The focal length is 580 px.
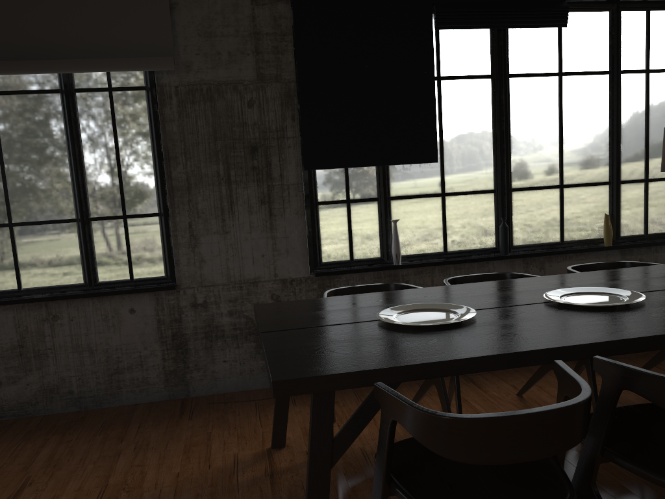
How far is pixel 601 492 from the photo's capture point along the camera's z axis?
3.11 metres

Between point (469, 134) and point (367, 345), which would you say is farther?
point (469, 134)

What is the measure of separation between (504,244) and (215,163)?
2.69 metres

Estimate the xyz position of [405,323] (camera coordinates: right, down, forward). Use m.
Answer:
(0.37, 0.28, 2.90)

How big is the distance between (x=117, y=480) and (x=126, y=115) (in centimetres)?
284

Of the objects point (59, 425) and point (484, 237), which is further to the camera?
point (484, 237)

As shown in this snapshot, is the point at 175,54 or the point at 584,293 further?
the point at 175,54

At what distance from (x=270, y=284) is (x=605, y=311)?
2826 millimetres

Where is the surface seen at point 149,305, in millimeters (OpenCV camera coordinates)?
(-1542, 317, 4856)

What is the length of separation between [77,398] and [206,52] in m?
3.07

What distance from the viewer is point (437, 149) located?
515 centimetres

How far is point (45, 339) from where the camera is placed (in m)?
4.74

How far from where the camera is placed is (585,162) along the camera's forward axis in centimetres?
551

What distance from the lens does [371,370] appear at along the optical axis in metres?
2.28

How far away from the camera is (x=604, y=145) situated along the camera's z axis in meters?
5.53

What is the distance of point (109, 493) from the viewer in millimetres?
3449

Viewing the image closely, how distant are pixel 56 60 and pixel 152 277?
1834 millimetres

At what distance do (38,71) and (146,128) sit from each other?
2.84 feet

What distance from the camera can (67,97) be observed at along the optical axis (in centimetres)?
460

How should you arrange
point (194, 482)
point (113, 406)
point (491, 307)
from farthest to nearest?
1. point (113, 406)
2. point (194, 482)
3. point (491, 307)

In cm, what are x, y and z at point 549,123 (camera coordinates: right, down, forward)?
(204, -136, 540)

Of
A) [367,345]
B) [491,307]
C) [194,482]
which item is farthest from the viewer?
[194,482]

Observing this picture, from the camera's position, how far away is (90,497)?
3418 mm
